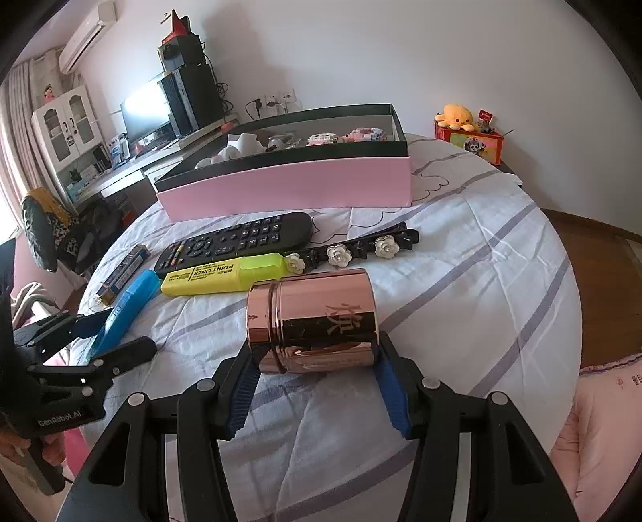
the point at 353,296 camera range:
94 mm
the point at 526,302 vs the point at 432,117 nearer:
the point at 526,302
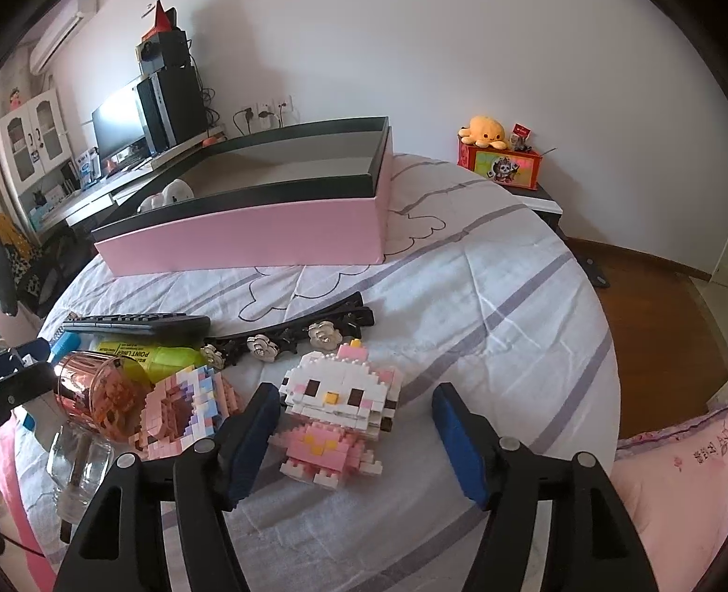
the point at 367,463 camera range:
88 mm
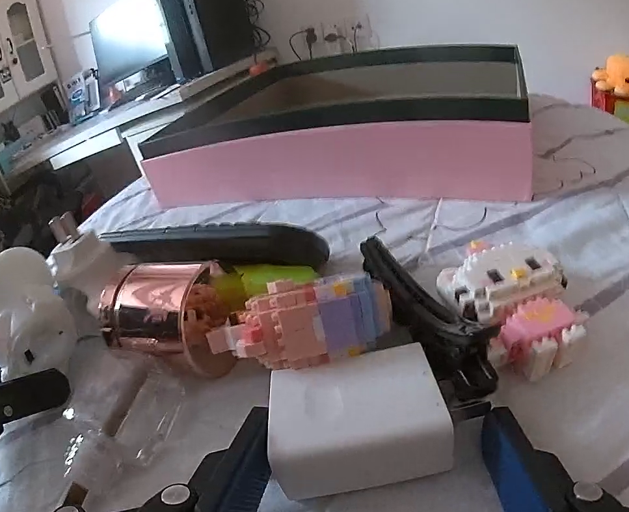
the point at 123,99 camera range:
1608 mm
